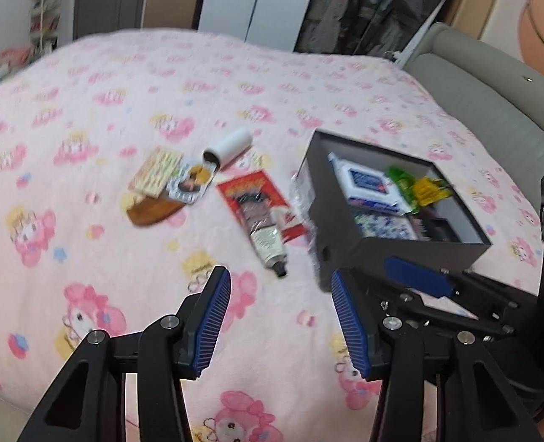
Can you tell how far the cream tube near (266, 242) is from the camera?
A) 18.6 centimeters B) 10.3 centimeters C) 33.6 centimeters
C
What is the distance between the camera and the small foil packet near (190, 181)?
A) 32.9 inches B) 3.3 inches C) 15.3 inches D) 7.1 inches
C
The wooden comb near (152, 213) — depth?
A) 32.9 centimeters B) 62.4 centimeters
A
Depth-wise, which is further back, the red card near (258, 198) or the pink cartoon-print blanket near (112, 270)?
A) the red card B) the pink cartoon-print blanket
A
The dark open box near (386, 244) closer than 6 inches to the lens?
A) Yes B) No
B
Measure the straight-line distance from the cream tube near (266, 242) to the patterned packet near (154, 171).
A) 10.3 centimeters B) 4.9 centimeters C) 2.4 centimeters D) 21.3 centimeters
D
